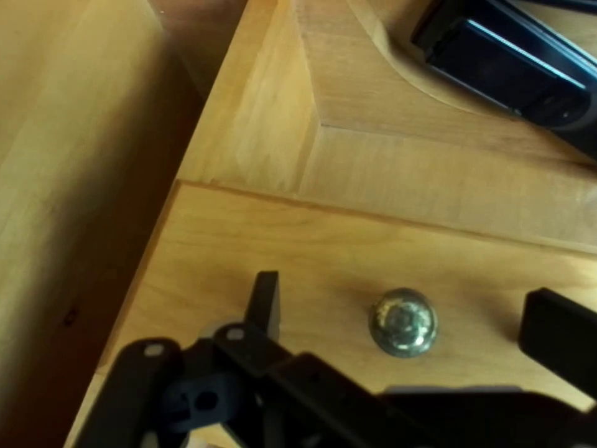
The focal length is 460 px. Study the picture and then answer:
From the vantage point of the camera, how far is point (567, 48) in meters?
0.234

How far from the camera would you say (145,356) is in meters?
0.106

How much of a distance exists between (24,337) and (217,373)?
193mm

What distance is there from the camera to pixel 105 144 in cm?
28.9

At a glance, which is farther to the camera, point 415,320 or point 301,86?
point 301,86

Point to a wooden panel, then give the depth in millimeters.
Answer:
[12, 156], 231 millimeters

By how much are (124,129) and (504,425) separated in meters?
0.284

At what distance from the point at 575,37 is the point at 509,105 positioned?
1.82 inches

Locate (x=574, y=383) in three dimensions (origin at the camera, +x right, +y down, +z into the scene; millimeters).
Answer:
(79, 46, 128)

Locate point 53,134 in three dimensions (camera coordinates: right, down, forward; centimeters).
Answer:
(-13.1, -4.8, 25.1)

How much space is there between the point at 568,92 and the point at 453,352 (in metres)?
0.180

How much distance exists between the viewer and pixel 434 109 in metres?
0.310

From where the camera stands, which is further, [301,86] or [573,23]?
[301,86]

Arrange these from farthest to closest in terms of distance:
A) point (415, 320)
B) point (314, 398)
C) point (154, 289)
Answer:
1. point (154, 289)
2. point (415, 320)
3. point (314, 398)

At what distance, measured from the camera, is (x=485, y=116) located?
0.987ft

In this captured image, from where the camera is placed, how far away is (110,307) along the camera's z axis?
315 mm

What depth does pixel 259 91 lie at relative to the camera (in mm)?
244

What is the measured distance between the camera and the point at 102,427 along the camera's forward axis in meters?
0.086

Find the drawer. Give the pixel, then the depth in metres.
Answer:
[316, 249], 0.170 metres
